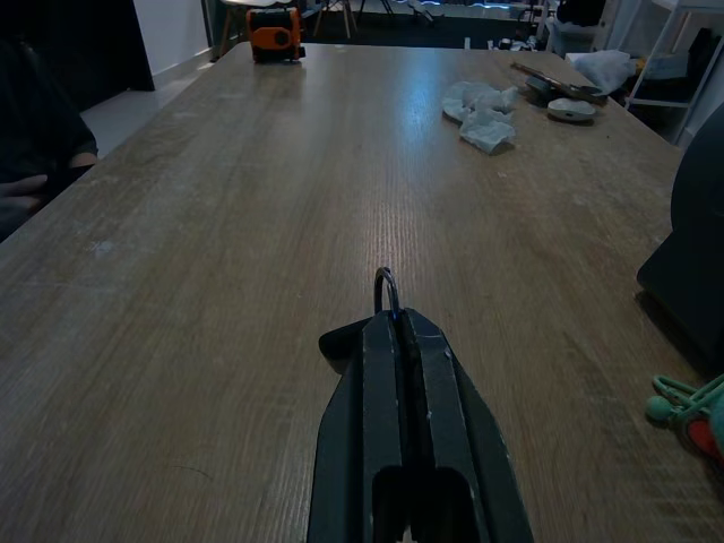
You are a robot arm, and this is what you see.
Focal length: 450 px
pixel (x=496, y=93) to pixel (x=248, y=471) straight line (cm)	56.4
pixel (x=543, y=189) minus pixel (x=315, y=311) depth (cm)	13.9
pixel (x=148, y=511) depth from viewpoint (cm)	19.5
pixel (x=544, y=253) camera depth (cm)	35.7
less depth (pixel (x=248, y=471) vs pixel (x=496, y=93))	pixel (x=248, y=471)
straight-line distance pixel (x=543, y=189) to pixel (x=148, y=511) (cm)	41.1
pixel (x=566, y=119) z distance from camera (cm)	59.7
Distance (pixel (x=566, y=119), pixel (x=315, y=311)) (cm)	48.1
